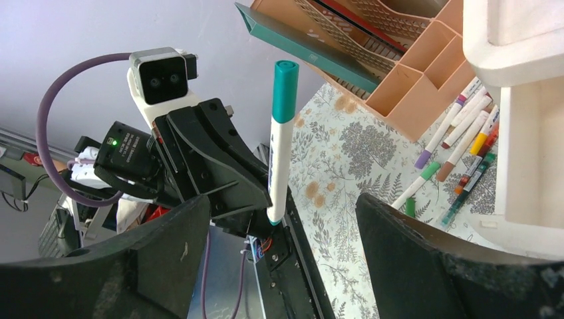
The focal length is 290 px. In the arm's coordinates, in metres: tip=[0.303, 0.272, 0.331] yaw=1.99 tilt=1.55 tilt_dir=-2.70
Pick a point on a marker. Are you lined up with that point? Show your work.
Marker: at (286, 68)
Where the gripper would land, going straight down: (498, 297)
Error right in the image ≈ 0.037 m, after correcting for the viewing angle (in raw pixels, the point is left of the landing spot)
Error up in the image ≈ 0.044 m
Image right, in the arm's axes = (cos(yaw), sin(yaw)) = (cos(1.99), sin(1.99)) = (-0.407, 0.913)
Image up, in the arm's axes = (-sin(yaw), cos(yaw)) = (-0.913, -0.407)
Move = error right × image right + error up × image up = 0.037 × (-0.407, 0.913) + 0.044 × (-0.913, -0.407) = (-0.055, 0.016) m
New position = tip + move = (0.303, 0.272) + (-0.055, 0.016) = (0.248, 0.288) m
Length of the move = √((-0.055)² + 0.016²) = 0.057 m
Lined up (within 0.02 m)? 0.057 ≥ 0.02, so no
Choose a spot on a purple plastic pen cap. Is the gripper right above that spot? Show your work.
Purple plastic pen cap: at (425, 155)
Where the gripper would land, going straight down: (498, 297)
Error right in the image ≈ -0.014 m
Error up in the image ≈ 0.209 m
Image right, in the arm's axes = (cos(yaw), sin(yaw)) = (cos(1.99), sin(1.99)) = (-0.407, 0.913)
Image up, in the arm's axes = (-sin(yaw), cos(yaw)) = (-0.913, -0.407)
Move = error right × image right + error up × image up = -0.014 × (-0.407, 0.913) + 0.209 × (-0.913, -0.407) = (-0.185, -0.098) m
New position = tip + move = (0.303, 0.272) + (-0.185, -0.098) = (0.118, 0.174) m
Length of the move = √((-0.185)² + (-0.098)²) = 0.209 m
Lined up (within 0.02 m)? 0.209 ≥ 0.02, so no
